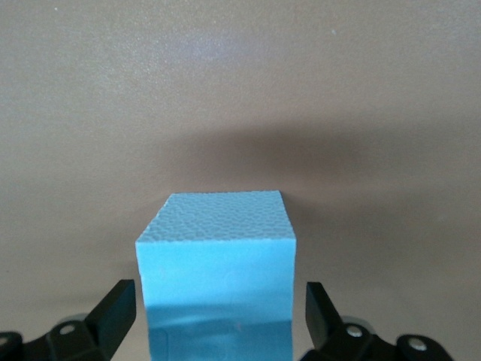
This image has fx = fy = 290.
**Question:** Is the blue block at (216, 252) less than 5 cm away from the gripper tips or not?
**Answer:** No.

